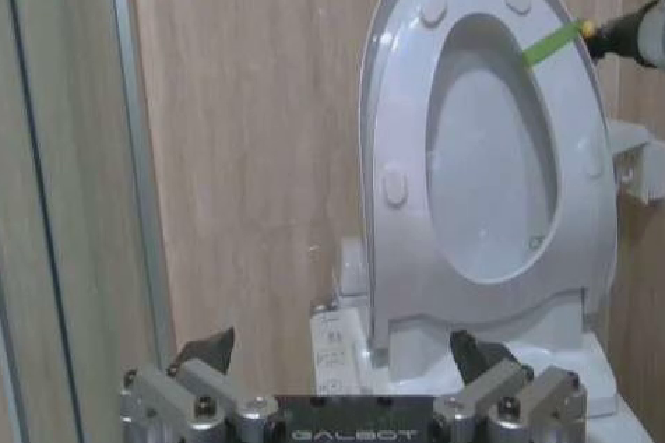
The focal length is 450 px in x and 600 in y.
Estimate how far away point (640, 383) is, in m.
1.072
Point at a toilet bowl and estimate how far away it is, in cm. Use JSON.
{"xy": [486, 241], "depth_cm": 76.1}
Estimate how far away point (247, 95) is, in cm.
98.6
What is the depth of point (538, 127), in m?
0.717
